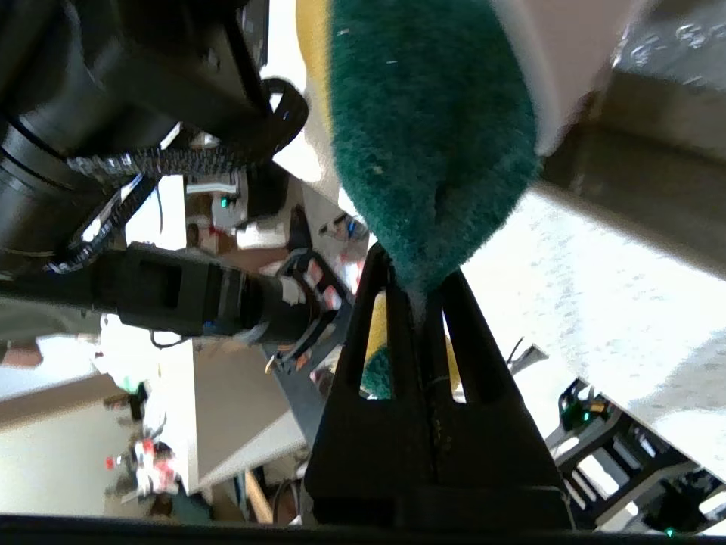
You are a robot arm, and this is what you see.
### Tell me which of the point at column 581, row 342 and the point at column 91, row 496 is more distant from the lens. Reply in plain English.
The point at column 91, row 496 is the more distant one.

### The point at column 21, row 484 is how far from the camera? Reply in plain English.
About 311.4cm.

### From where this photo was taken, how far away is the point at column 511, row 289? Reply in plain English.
Around 34.4cm.

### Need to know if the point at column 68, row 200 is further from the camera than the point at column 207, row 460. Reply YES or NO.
NO

